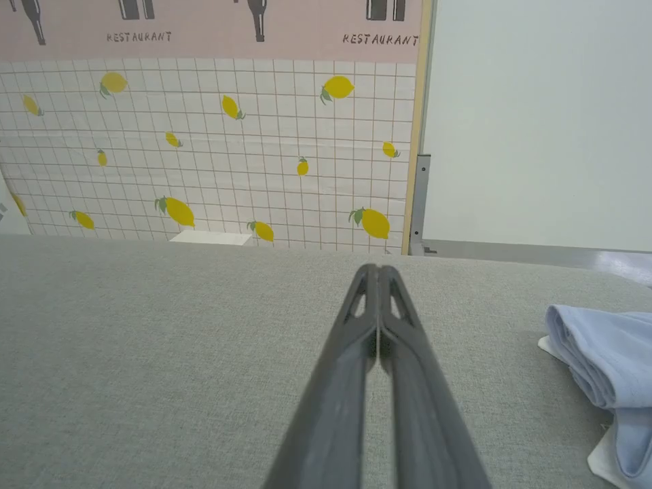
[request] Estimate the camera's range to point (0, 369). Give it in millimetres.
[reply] 286 mm
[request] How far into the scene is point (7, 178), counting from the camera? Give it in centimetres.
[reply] 113.8 cm
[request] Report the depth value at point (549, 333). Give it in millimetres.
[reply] 278 mm
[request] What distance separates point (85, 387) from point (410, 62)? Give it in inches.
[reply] 32.9 in
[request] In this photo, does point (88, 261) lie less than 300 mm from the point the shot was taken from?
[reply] no
